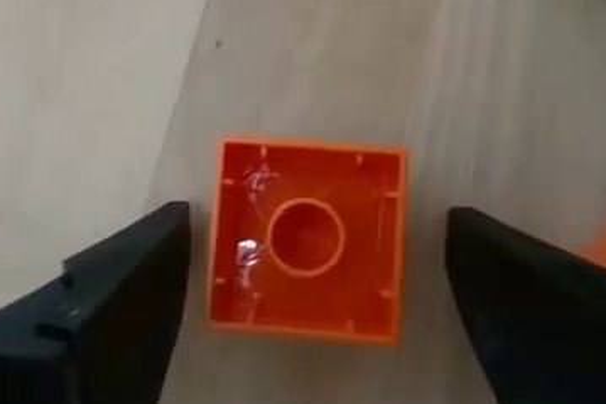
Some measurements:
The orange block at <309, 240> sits 0.019 m from the gripper's fingertips.
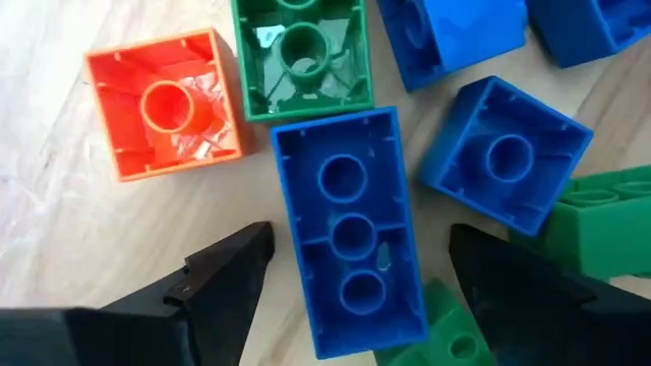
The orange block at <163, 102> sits 0.071 m from the gripper's fingertips.
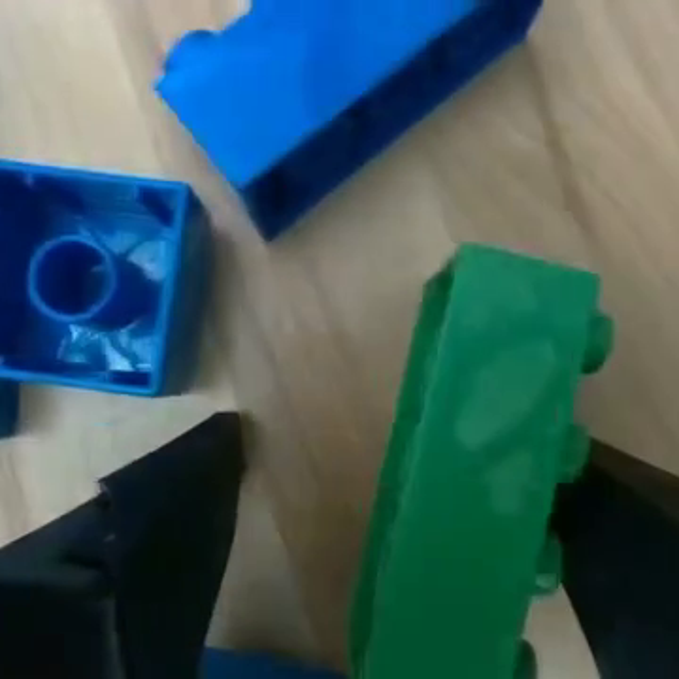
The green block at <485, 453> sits 0.043 m from the gripper's fingertips.
